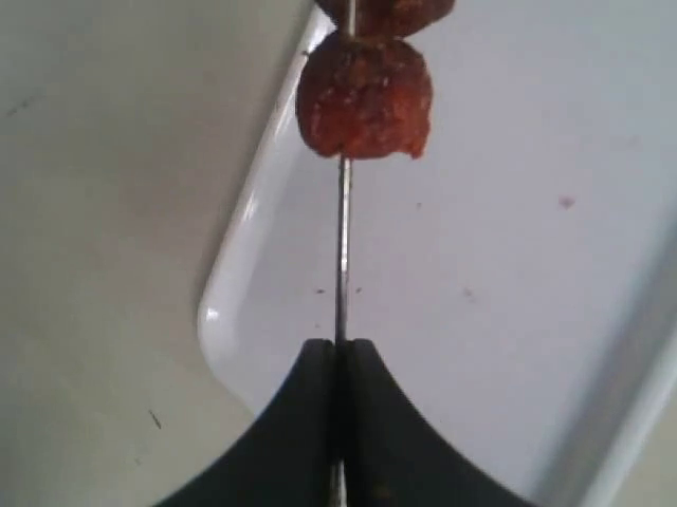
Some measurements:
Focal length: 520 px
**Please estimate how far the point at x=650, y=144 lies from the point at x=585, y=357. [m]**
0.074

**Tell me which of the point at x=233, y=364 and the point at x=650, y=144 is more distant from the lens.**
point at x=233, y=364

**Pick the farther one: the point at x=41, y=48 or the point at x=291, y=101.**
point at x=41, y=48

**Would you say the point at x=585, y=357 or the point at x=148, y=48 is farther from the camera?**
point at x=148, y=48

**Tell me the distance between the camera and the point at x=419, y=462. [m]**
0.071

